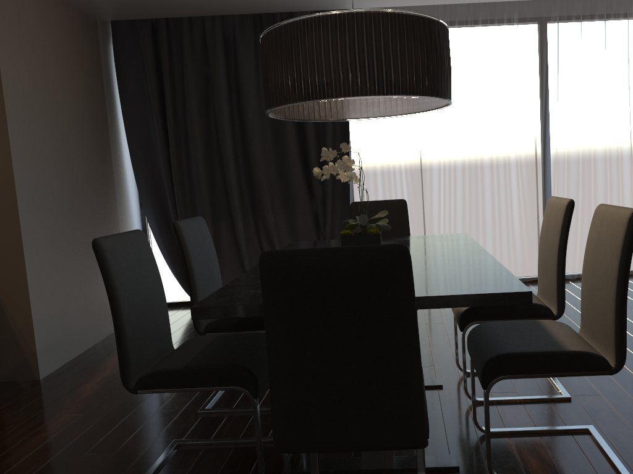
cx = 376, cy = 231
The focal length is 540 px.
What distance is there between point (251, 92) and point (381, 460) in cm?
356

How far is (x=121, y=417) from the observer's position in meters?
2.72

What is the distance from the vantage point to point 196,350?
212 cm

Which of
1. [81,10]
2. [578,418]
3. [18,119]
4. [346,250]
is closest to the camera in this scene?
[346,250]

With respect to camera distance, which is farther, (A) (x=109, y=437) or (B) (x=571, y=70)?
(B) (x=571, y=70)

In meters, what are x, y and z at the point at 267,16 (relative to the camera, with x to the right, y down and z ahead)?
(-0.94, -1.87, 4.71)

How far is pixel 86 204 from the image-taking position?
13.3 ft

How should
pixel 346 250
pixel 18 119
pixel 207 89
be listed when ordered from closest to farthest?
1. pixel 346 250
2. pixel 18 119
3. pixel 207 89

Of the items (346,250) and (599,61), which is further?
(599,61)

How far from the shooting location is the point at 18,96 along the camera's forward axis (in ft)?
10.8

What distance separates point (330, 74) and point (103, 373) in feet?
8.37

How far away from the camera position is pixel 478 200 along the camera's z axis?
5140 mm

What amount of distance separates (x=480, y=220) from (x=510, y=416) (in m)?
2.90

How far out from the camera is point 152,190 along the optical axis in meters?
4.88

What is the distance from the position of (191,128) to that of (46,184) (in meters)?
1.41

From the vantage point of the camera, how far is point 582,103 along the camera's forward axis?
5.14m

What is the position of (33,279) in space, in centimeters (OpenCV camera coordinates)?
(-210, 30, 333)

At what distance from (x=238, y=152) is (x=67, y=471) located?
3.13m

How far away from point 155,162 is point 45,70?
1370 millimetres

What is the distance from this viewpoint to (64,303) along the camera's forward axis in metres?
3.66

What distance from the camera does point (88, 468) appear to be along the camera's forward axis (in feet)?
7.35

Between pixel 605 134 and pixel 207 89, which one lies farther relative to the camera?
pixel 605 134

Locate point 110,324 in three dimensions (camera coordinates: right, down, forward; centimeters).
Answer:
(-210, 74, 431)
